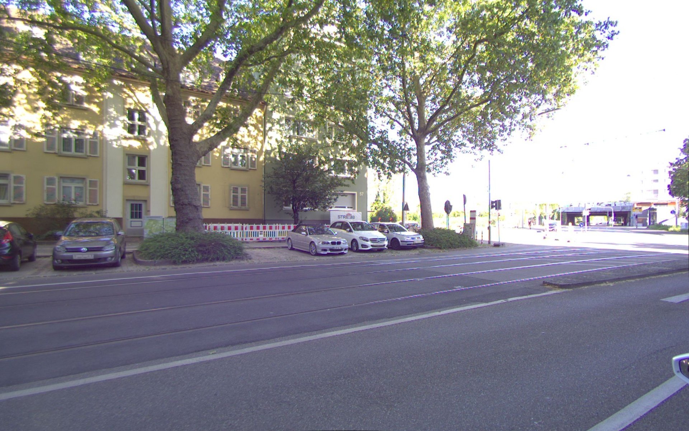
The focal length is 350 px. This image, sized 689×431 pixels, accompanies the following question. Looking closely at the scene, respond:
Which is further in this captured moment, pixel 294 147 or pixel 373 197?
pixel 373 197

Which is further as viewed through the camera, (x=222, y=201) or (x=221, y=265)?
(x=222, y=201)

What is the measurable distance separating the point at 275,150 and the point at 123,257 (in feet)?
53.8

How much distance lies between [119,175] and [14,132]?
5472mm

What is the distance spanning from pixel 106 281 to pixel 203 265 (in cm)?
356

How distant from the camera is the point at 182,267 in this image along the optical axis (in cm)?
1113

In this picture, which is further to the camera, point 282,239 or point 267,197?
point 267,197

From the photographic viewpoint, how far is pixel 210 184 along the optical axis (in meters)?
26.1

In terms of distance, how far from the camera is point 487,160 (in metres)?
24.4

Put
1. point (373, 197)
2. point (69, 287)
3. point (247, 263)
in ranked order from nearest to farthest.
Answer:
point (69, 287) < point (247, 263) < point (373, 197)

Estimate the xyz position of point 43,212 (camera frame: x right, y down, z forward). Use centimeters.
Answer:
(-1640, -30, 1910)

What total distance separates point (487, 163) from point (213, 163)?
19.7m

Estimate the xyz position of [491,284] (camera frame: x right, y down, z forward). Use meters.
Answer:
(3.17, 1.40, 7.78)

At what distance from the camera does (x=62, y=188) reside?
21.7 meters

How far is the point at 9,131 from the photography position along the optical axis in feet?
65.9

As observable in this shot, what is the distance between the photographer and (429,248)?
62.5 feet

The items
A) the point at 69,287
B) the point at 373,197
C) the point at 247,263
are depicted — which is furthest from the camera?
the point at 373,197

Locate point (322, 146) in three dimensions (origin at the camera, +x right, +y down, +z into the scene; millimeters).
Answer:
(-2144, -5995, 30646)

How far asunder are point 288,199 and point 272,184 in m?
4.00

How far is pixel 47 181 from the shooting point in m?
21.0

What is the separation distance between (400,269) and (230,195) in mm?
20018

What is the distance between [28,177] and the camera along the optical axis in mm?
20586

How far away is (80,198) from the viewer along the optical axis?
22214 millimetres
